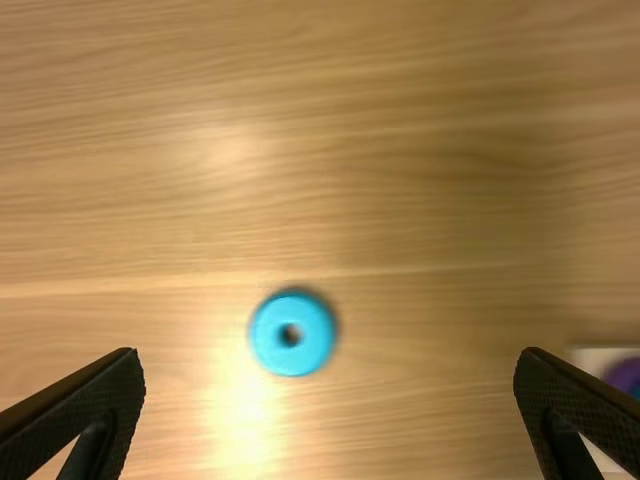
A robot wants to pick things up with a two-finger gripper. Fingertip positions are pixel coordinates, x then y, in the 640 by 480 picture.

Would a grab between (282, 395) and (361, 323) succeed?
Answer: No

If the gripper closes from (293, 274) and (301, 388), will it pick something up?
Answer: Yes

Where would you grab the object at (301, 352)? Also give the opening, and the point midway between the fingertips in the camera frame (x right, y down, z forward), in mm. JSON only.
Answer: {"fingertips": [[247, 303], [342, 359]], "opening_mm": 82, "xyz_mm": [-21, 70, 292]}

